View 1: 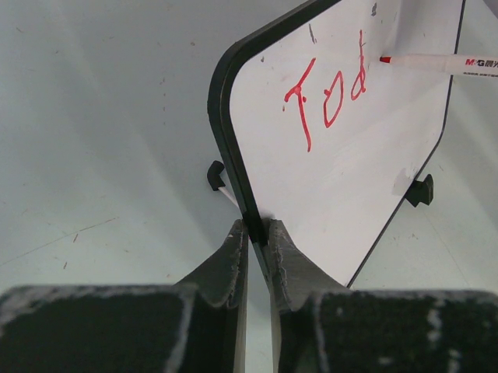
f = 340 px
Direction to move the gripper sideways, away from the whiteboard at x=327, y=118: left.
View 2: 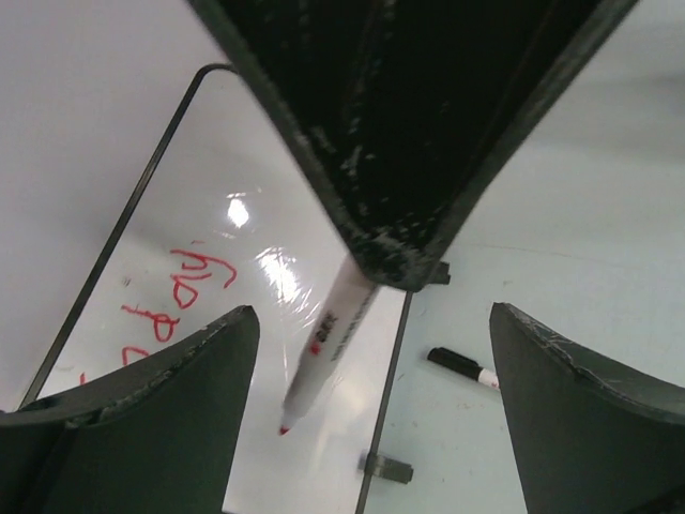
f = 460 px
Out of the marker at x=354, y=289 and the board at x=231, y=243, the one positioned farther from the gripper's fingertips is the board.
